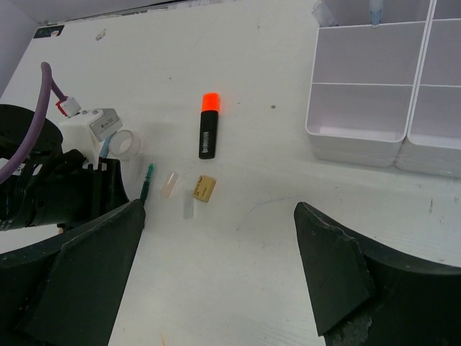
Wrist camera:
Q: State whether the tan block appears left or right of the gripper.
A: left
Q: How far is the containers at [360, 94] displaced sideways from the gripper fingers? In inches, please. Digits only. Positive means right.
A: 5.4
Q: What's the approach-axis offset to the orange-capped black marker from the fingertips? In inches, please. Digits only.
A: 9.1
Q: Say whether the arm needs to shift left or right to align with the orange-capped black marker.
A: left
Q: What's the remaining forward stroke to the tan block? In inches, please. Digits only.
A: 6.0
Q: How much further along its pointing direction must the tool tip go to reach the level of the containers? In inches, please. Digits only.
A: 6.5
